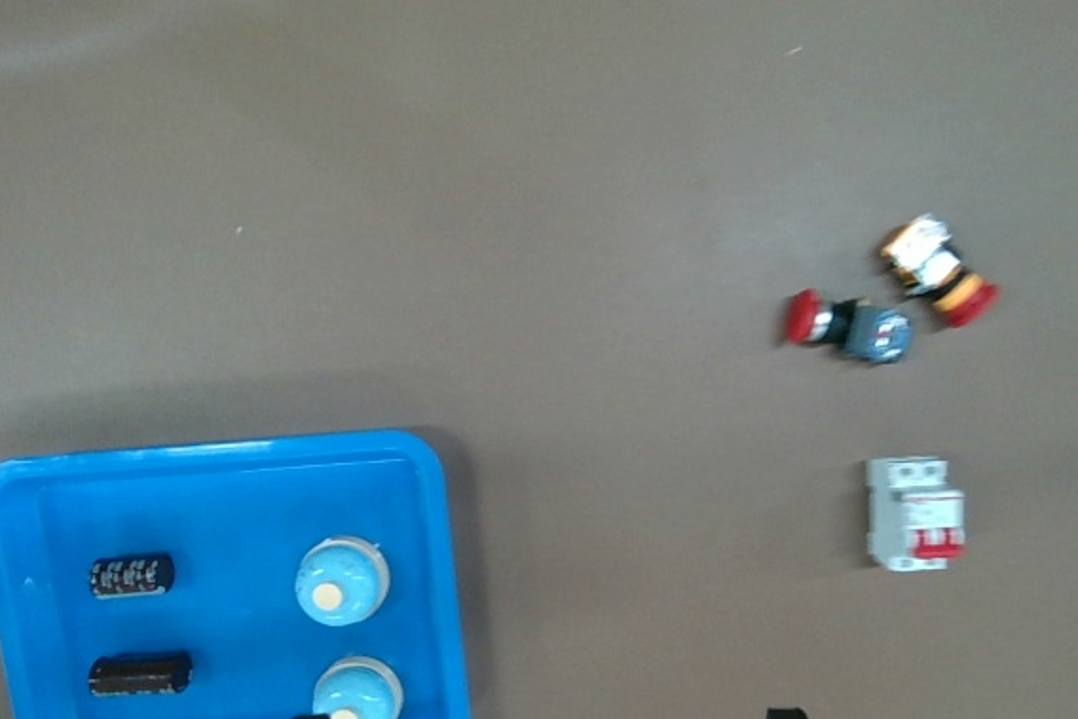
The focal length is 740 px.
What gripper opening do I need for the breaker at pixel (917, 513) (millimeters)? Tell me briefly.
roughly 67 millimetres
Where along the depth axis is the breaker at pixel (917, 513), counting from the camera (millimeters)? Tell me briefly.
480 millimetres or so.
